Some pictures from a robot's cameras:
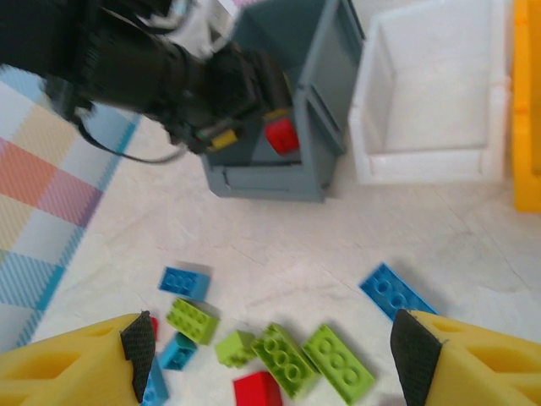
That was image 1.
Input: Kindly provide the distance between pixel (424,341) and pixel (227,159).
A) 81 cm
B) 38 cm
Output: B)
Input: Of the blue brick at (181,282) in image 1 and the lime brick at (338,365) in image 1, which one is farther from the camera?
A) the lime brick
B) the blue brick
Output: B)
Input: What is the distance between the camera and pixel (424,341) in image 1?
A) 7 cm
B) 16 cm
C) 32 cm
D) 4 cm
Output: A)
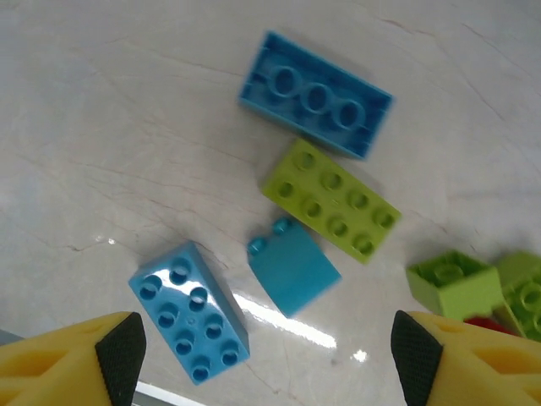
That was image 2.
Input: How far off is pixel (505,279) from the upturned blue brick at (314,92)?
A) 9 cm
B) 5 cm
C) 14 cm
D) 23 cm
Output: C)
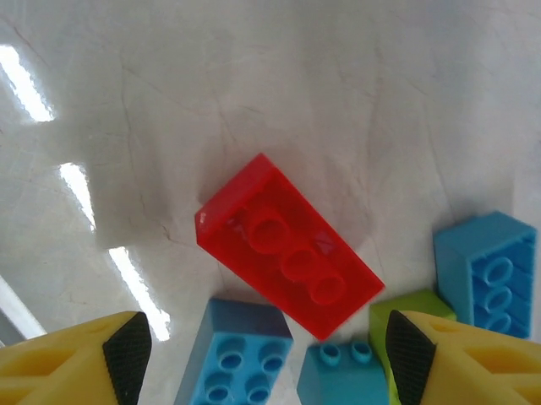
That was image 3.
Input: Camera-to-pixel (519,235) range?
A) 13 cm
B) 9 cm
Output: A)
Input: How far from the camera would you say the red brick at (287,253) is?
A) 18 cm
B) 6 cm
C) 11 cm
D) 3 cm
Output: C)
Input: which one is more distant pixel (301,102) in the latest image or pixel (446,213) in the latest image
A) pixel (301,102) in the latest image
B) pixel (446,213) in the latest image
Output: B)
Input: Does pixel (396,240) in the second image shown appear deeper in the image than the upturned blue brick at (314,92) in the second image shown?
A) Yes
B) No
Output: A)
